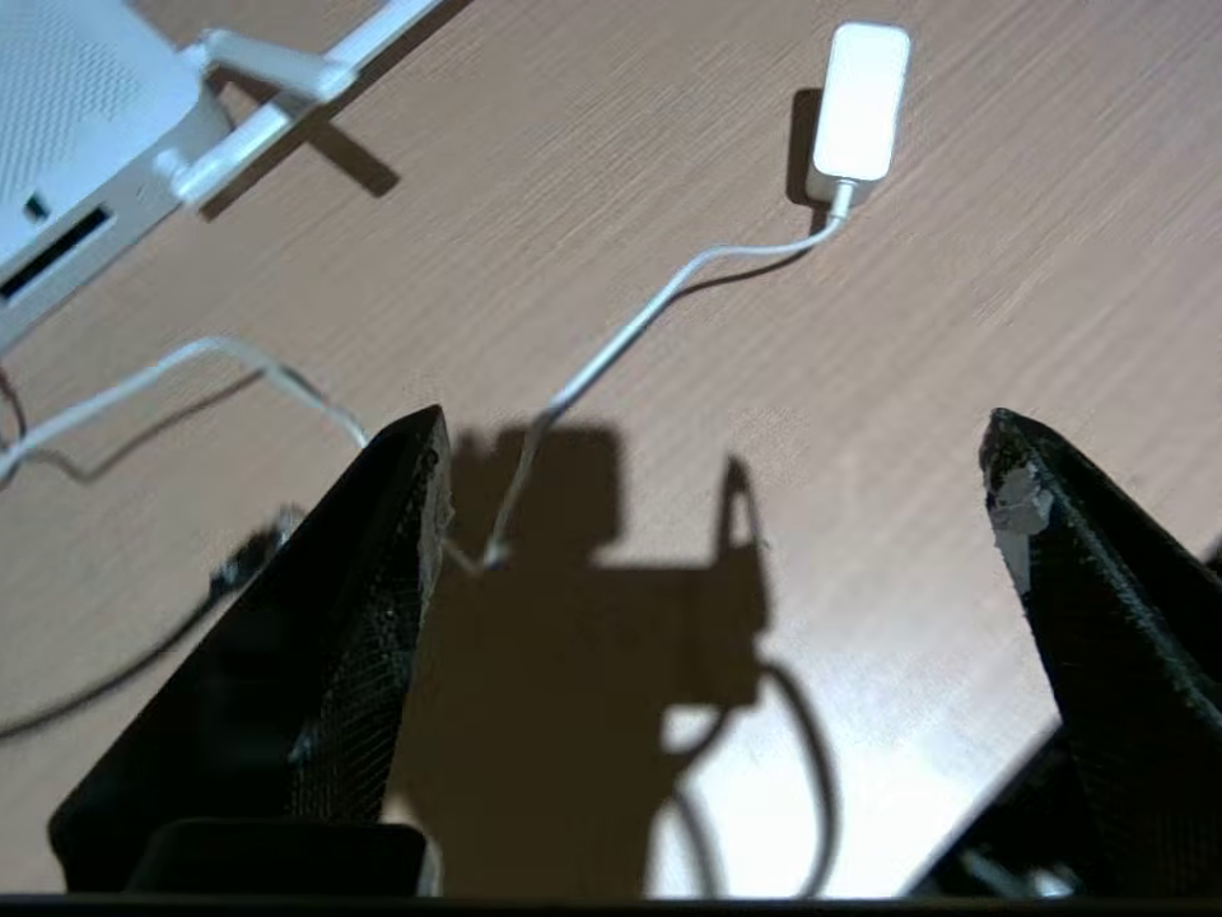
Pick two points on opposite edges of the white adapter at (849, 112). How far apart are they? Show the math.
Physical size ≈ 2.9 cm
Opposite edges: (819, 107), (897, 120)
Size in pixels = √((897 − 819)² + (120 − 107)²) = 79 px
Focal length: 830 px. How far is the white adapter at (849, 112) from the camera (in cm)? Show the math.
Depth = focal length × physical size ÷ size in pixels = 830 × 2.9 ÷ 79 = 30.5 cm
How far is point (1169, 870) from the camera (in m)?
0.076
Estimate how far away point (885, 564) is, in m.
0.296
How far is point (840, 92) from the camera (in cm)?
30.6
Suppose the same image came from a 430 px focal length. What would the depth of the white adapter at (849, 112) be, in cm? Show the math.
Depth = focal length × physical size ÷ size in pixels = 430 × 2.9 ÷ 79 = 15.8 cm
